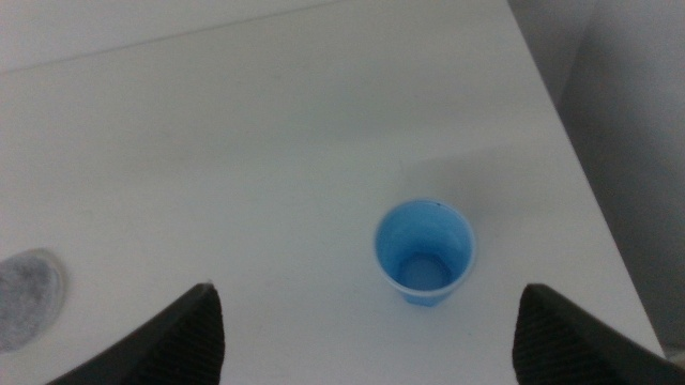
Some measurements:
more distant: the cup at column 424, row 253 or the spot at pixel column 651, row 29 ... The spot at pixel column 651, row 29.
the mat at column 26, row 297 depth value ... 43.9 centimetres.
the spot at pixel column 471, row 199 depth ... 42.4 centimetres.
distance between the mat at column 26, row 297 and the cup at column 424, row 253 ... 35.8 centimetres.
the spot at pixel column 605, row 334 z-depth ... 9.0 centimetres.
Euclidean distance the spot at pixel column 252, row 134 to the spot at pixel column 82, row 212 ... 18.3 centimetres.
